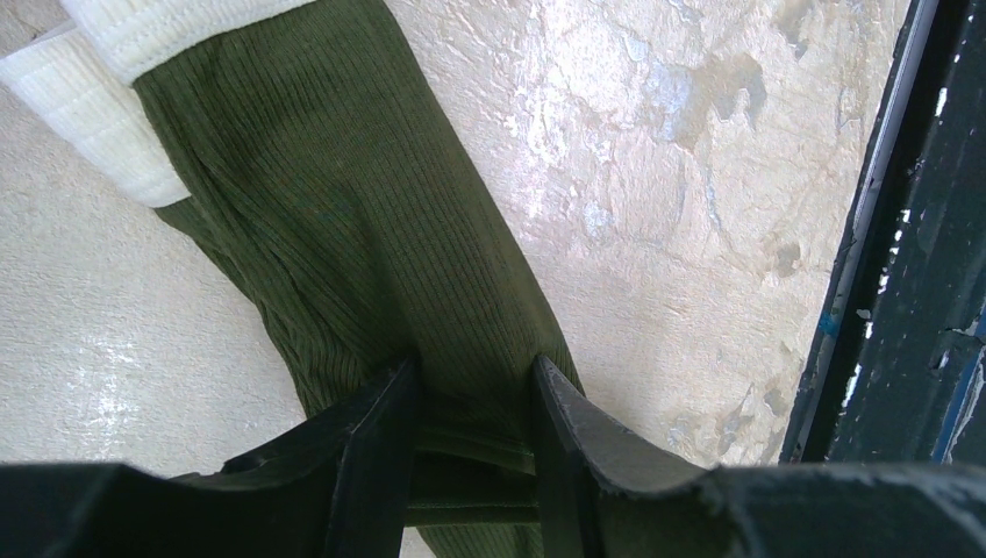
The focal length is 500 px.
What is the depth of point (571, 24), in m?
0.147
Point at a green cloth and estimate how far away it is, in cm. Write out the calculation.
Position in the image: (340, 214)
Edge pixels: (230, 32), (462, 457)
Size in the image = sqrt((462 - 230)^2 + (457 - 32)^2) = 484 px
Real size: about 12.0 cm
Distance from the camera = focal length * real size / size in the image = 500 * 12.0 / 484 = 12.4 cm
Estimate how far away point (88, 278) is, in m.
0.127
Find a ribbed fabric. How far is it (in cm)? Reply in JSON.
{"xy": [56, 74], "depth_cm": 10.1}
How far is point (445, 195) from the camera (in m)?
0.126
